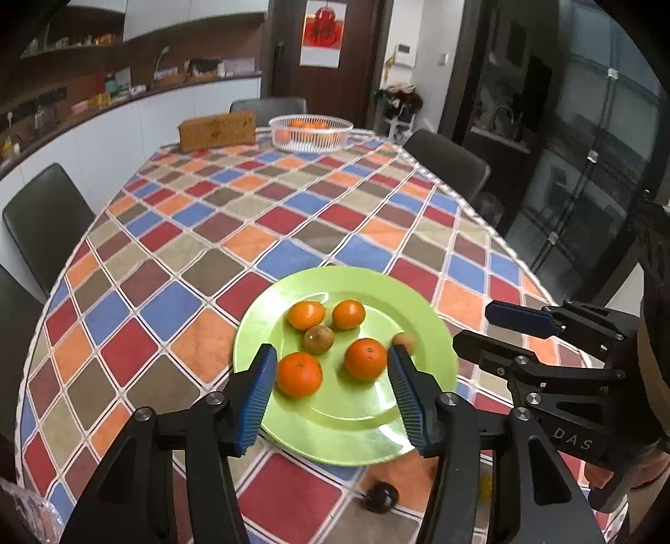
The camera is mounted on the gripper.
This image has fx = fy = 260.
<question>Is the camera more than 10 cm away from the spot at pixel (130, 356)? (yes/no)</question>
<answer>Yes</answer>
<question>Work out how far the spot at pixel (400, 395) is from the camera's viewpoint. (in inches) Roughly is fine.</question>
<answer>4 in</answer>
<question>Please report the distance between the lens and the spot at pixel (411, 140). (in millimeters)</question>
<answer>754 mm</answer>
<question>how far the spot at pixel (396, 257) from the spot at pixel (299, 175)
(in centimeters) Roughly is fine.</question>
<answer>32 cm</answer>
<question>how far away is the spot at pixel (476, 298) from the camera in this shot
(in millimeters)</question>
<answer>331 mm</answer>
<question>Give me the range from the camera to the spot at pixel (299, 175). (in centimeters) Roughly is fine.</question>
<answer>54 cm</answer>
